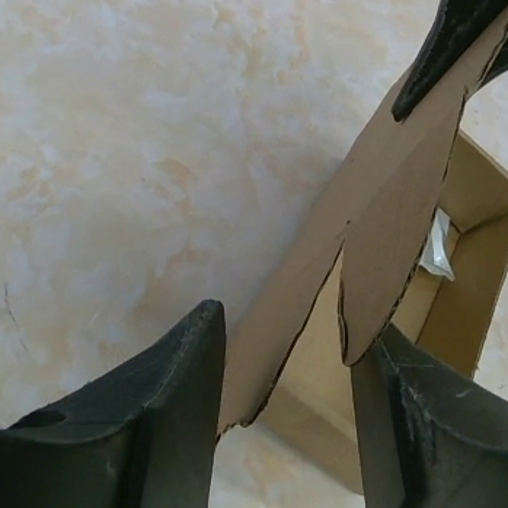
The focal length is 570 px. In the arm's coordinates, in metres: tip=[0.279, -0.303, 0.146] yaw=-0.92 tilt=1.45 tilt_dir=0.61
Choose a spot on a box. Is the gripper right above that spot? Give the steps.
Box: at (443, 313)
Going straight down, the gripper lands at: (211, 432)
Error right in the image ≈ 0.121 m
Error up in the image ≈ 0.069 m
Image right, in the arm's axes = (cos(yaw), sin(yaw)) = (cos(-0.92), sin(-0.92)) = (0.606, -0.796)
Image up, in the arm's axes = (-sin(yaw), cos(yaw)) = (0.796, 0.606)
Move = error right × image right + error up × image up = 0.121 × (0.606, -0.796) + 0.069 × (0.796, 0.606) = (0.128, -0.055) m
New position = tip + move = (0.279, -0.303) + (0.128, -0.055) = (0.407, -0.358) m
Distance to move = √(0.128² + (-0.055)²) = 0.139 m
Lined up (within 0.02 m)? 0.139 ≥ 0.02, so no
